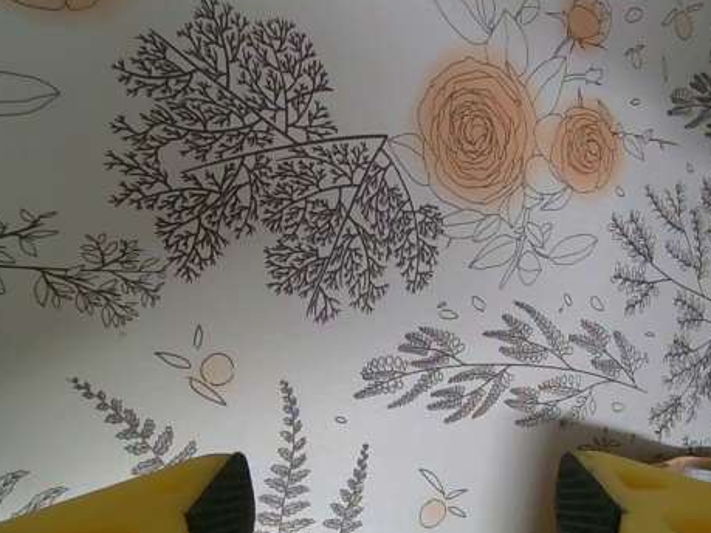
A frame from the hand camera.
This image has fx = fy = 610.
Is the camera closer to the surface at x=254, y=186 than to the surface at x=603, y=411? Yes or no? yes
How far back from the lens is the surface at x=578, y=20 (mm)? Digits only. 176
Do you think the surface at x=166, y=155 or the surface at x=584, y=64 is closer to the camera? surface at x=166, y=155
how far away is the surface at x=446, y=177 from the camera in this shot
(Unit: mm) Digits only. 158
